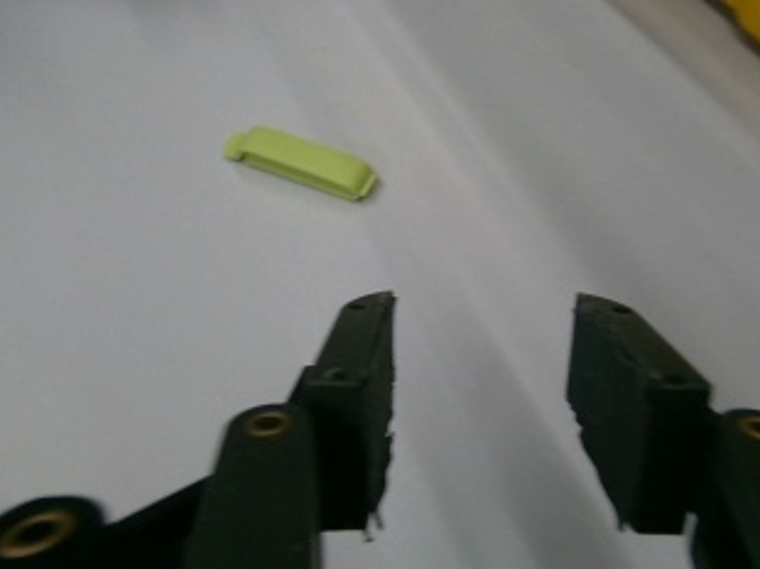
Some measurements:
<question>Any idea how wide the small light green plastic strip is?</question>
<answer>About 0.016 metres across.</answer>
